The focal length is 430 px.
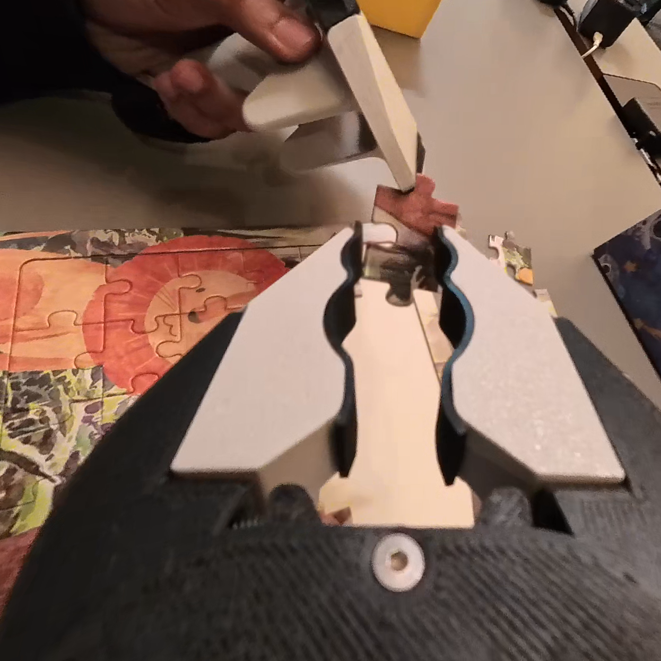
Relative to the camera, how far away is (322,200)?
0.27 metres

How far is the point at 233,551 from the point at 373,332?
0.611 feet

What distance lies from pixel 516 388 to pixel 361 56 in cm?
12.5

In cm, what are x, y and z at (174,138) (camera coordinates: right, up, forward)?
(-8.0, 10.4, 23.1)

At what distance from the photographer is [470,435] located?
70mm

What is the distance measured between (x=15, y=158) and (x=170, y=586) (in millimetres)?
256

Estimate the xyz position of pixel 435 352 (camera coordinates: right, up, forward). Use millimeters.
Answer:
(62, -11, 242)

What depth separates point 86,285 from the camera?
0.22 meters

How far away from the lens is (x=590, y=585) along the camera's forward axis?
4.9cm

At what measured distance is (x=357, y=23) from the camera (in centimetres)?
13.6

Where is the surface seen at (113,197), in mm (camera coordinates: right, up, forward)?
(-111, 73, 239)

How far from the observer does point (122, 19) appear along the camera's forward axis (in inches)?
7.33

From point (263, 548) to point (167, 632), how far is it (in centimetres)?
1.1

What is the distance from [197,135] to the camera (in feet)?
0.71

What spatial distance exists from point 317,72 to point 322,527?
0.16m

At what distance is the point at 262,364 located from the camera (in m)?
0.09

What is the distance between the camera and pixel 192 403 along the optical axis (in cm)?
8.1
